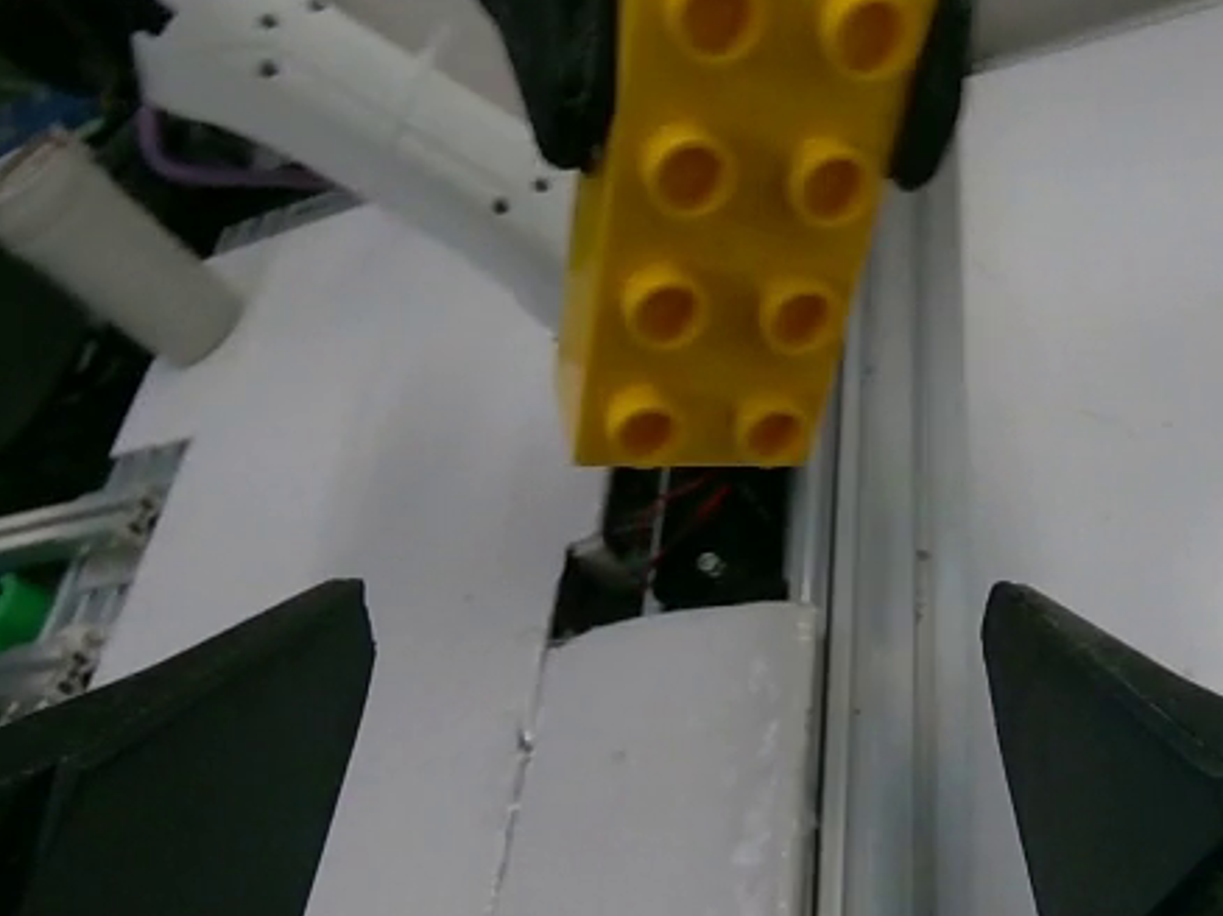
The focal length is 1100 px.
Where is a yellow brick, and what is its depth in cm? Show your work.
Position in the image: (769, 18)
Endpoints: (598, 170), (874, 211)
Apparent span = sqrt((874 - 598)**2 + (211 - 170)**2) = 279 px
True span ~ 3.0 cm
Distance = focal length * true span / apparent span = 1100 * 3.0 / 279 = 11.8 cm
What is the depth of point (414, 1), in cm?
70.7
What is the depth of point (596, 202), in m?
0.12
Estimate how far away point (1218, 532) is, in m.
0.44
